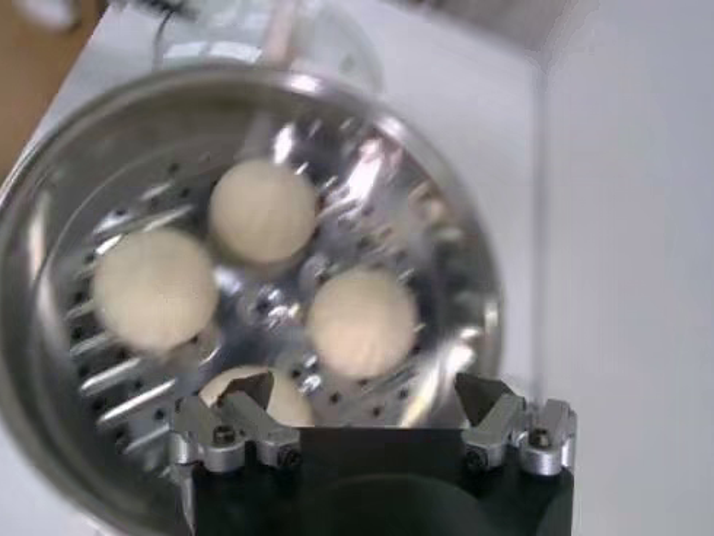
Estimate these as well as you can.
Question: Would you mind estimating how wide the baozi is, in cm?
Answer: Roughly 7.7 cm.

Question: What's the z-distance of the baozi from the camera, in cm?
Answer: Roughly 30.5 cm.

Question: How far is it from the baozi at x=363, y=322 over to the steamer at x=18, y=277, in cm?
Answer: Roughly 20.2 cm.

